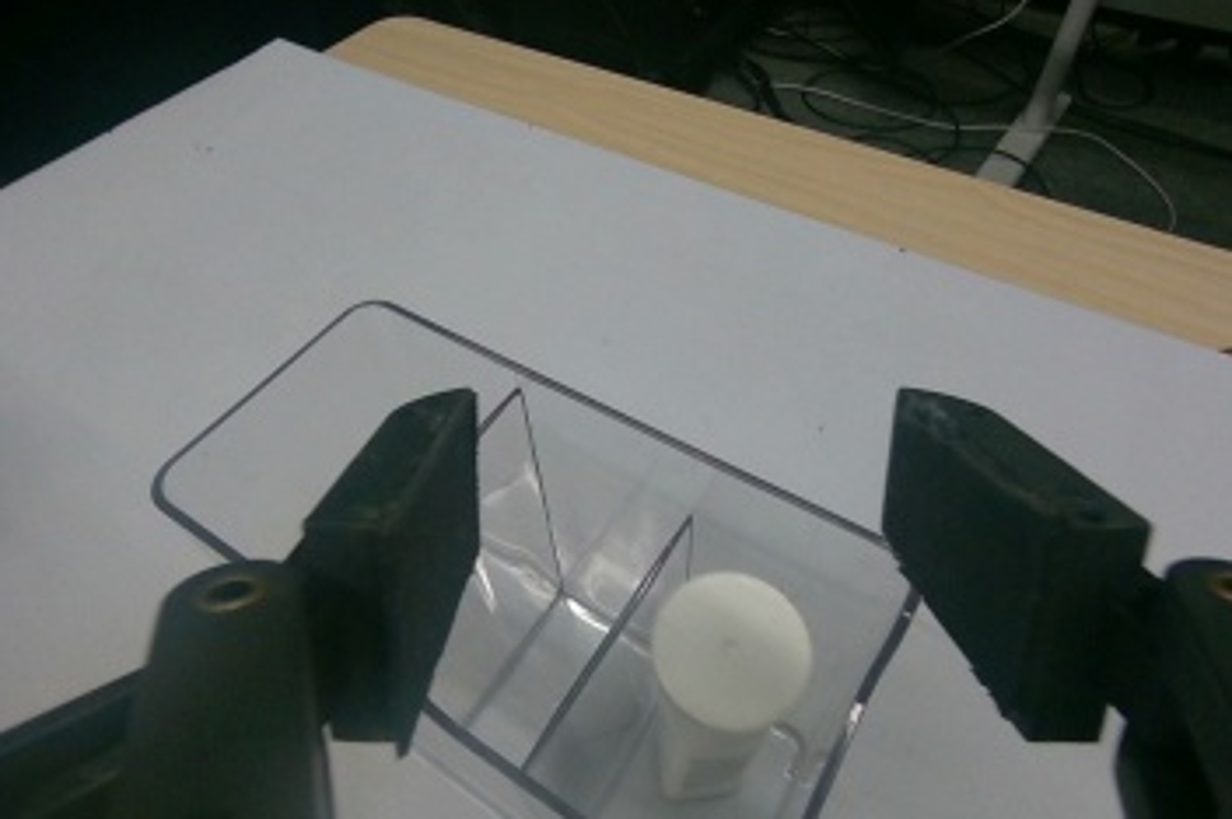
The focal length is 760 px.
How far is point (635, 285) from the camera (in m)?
0.314
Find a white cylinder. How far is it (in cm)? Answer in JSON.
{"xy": [733, 642], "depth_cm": 12.3}
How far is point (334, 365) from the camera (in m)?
0.162
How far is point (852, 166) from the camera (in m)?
0.393
